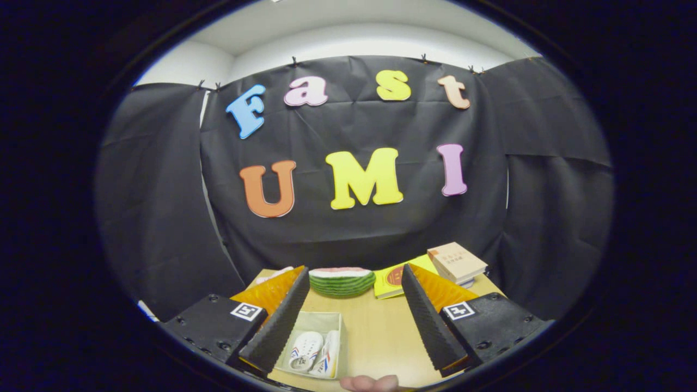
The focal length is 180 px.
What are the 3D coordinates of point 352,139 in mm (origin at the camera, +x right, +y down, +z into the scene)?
(-5, -307, 764)

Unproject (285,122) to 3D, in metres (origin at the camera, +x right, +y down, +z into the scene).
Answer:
(-0.334, -0.425, 0.742)

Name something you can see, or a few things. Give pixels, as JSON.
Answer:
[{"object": "wooden table", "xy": [381, 337]}, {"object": "watermelon slice", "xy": [342, 281]}, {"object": "storage box", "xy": [313, 344]}, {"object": "tan book", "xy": [456, 262]}, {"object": "yellow booklet", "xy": [393, 281]}]

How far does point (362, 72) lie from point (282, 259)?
124.7cm

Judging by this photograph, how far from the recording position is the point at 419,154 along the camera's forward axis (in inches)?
30.45

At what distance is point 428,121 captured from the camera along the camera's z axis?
72.9 cm

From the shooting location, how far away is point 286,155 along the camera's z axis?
0.782 metres

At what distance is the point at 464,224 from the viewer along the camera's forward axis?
825mm

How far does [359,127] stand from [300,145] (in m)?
0.291

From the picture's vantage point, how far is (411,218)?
0.816 m

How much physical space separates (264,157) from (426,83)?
984mm

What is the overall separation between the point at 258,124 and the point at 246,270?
103.6 centimetres

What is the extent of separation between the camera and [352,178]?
79.9 centimetres

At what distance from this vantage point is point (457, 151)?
74.9cm

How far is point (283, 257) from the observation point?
2.871 ft
